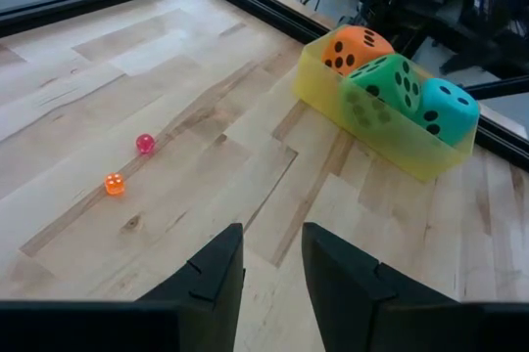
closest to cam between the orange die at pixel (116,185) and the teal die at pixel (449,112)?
the orange die

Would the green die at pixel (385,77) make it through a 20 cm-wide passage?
yep

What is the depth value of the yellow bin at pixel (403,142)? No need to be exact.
roughly 41 cm

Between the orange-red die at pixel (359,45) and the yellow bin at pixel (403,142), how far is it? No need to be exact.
roughly 16 cm

